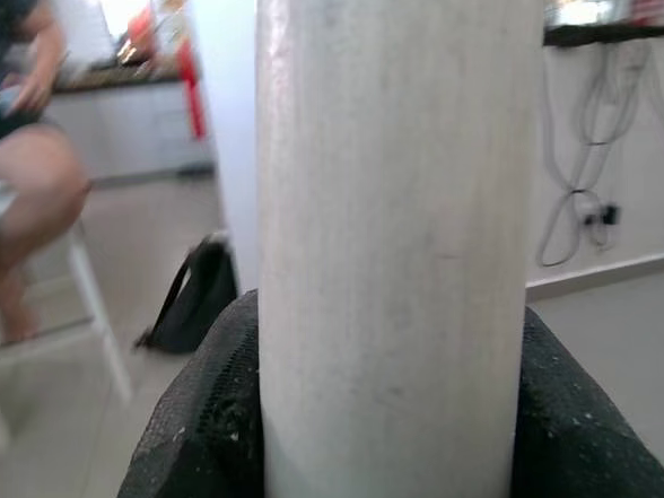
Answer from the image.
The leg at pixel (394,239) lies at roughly 5.4cm from the camera.
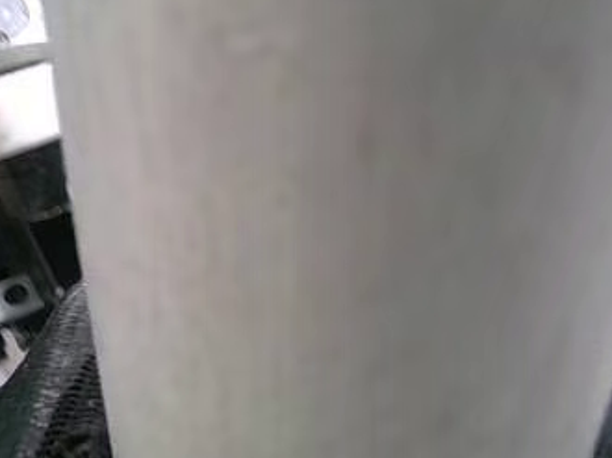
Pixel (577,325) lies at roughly 6.0cm from the camera.
